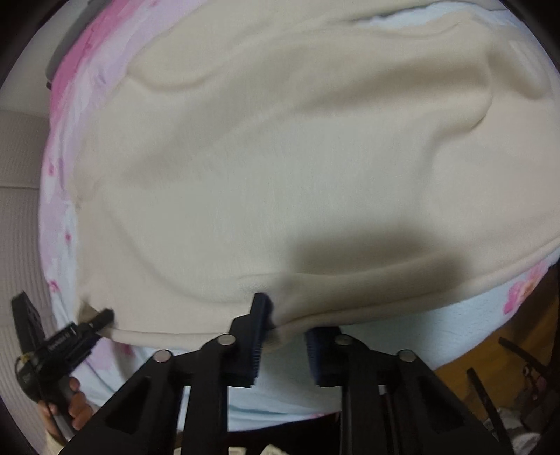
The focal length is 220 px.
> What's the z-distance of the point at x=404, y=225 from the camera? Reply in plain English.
From the viewpoint of this photo, the point at x=404, y=225 is 9.9 centimetres away.
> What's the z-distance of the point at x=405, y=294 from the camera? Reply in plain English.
From the viewpoint of this photo, the point at x=405, y=294 is 9.7 centimetres away.
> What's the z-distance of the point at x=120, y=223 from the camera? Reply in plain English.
From the viewpoint of this photo, the point at x=120, y=223 is 17.5 centimetres away.
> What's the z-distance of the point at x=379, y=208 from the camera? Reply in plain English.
From the viewpoint of this photo, the point at x=379, y=208 is 10.4 centimetres away.
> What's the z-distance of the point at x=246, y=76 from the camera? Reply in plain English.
From the viewpoint of this photo, the point at x=246, y=76 is 12.4 centimetres away.
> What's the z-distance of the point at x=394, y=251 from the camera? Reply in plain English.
From the viewpoint of this photo, the point at x=394, y=251 is 10.2 centimetres away.
